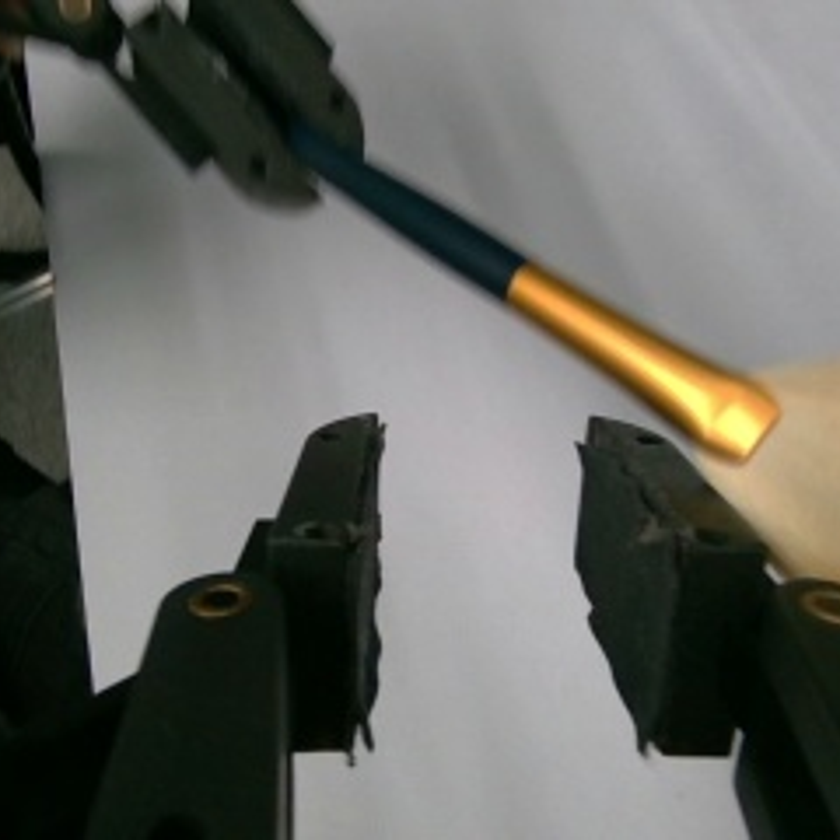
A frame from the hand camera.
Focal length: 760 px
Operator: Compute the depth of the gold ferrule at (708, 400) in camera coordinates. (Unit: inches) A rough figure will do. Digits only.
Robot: 3
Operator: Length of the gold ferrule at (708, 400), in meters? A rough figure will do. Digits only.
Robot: 0.03
